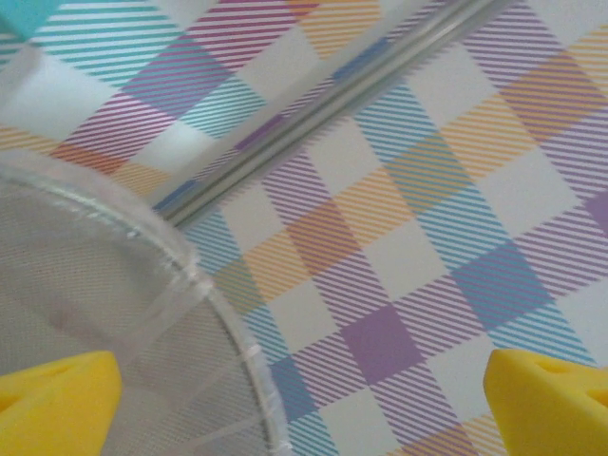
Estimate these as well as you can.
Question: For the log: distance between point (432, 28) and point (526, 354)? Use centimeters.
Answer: About 52.8 cm apart.

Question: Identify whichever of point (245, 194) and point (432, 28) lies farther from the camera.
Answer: I think point (245, 194).

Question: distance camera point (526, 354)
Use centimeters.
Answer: Close to 8.4 cm.

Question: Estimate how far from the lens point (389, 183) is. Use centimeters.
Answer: The camera is 53.6 cm from point (389, 183).

